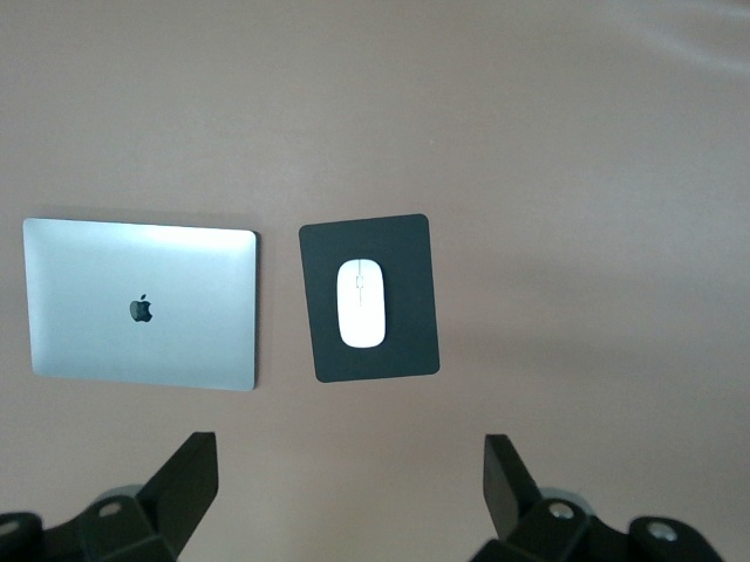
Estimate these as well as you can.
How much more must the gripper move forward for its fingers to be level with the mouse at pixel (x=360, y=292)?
Something like 40.5 cm.
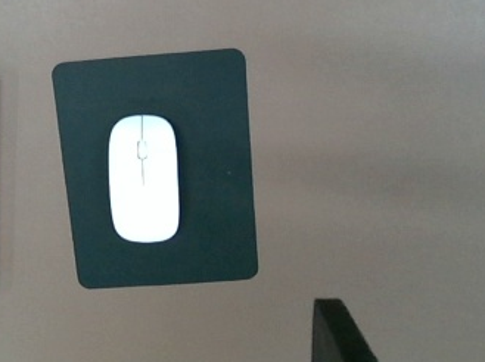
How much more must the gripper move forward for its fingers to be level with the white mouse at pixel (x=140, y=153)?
Something like 31.5 cm.
